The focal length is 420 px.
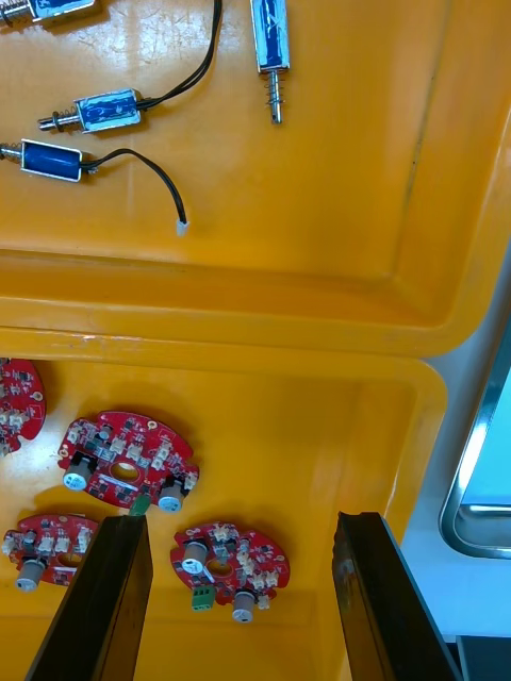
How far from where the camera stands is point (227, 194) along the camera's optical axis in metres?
0.229

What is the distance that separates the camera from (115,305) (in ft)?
0.609

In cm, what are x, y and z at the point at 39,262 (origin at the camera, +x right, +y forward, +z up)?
(-11.5, 23.3, 3.8)

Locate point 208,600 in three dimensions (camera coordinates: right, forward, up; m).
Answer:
(-0.030, 0.326, -0.212)

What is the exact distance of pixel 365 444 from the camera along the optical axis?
25.9 cm

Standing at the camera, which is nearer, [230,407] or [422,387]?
[422,387]

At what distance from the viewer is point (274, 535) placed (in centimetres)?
31.9

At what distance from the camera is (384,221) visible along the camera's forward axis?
23.8 cm

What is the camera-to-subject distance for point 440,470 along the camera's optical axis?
0.998 ft

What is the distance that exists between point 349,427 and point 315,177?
163mm

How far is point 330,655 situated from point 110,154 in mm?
365

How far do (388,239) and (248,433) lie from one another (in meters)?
0.152

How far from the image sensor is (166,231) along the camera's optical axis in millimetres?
235

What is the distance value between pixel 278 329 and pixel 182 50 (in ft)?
0.481

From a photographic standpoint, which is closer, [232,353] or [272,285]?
[232,353]

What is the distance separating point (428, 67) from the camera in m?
0.211

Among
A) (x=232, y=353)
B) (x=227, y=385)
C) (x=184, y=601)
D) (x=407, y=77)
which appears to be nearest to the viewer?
(x=232, y=353)

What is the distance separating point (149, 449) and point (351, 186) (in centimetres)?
20.2

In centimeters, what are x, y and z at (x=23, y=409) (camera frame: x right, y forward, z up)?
(-13.8, 25.9, -4.9)

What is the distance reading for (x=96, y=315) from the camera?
18.6 cm

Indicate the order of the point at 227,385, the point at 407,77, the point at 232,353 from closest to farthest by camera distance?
1. the point at 232,353
2. the point at 407,77
3. the point at 227,385

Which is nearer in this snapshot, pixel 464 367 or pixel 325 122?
pixel 325 122

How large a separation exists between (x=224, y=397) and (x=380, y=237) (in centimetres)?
13.8
